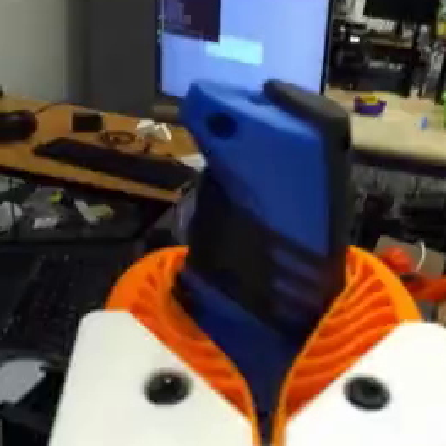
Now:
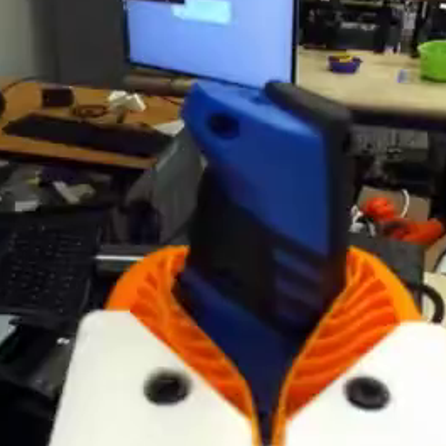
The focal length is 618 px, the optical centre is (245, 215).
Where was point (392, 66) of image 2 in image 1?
[417, 112]
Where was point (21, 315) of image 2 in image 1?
[50, 360]
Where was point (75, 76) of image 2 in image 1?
[106, 103]
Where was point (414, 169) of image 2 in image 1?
[432, 216]
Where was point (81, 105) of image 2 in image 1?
[110, 132]
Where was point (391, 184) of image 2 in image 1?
[407, 231]
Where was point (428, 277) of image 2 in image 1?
hidden
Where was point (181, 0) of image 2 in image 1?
[215, 38]
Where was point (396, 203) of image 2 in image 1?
[411, 256]
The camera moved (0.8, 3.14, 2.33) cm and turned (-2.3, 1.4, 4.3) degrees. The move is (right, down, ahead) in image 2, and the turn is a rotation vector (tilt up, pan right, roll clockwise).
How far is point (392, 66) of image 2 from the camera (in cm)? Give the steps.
Same point in image 1: (417, 112)
Lens distortion: small
Without the rotation = (417, 112) rotated by (2.3, -1.4, -4.3) degrees = (393, 75)
Parallax in y = 75 - 66 = 9 px, too small to triangulate
Depth by eye: about 251.1 cm
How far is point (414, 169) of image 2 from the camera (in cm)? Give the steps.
Same point in image 1: (432, 216)
Lens distortion: small
Without the rotation = (432, 216) rotated by (2.3, -1.4, -4.3) degrees = (414, 178)
Parallax in y = 178 - 169 = 9 px, too small to triangulate
Depth by eye: about 267.6 cm
